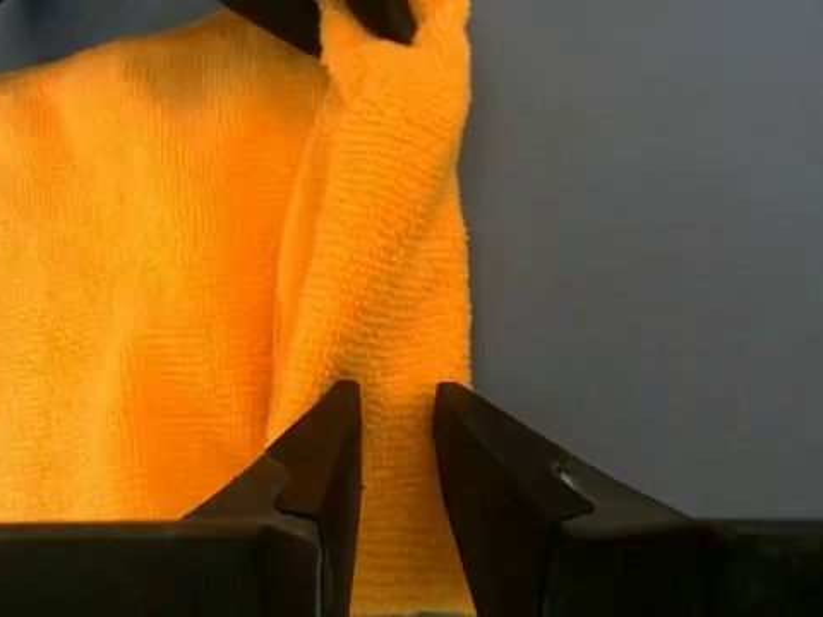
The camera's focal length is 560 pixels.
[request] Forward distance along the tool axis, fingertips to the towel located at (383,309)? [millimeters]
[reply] 13 mm
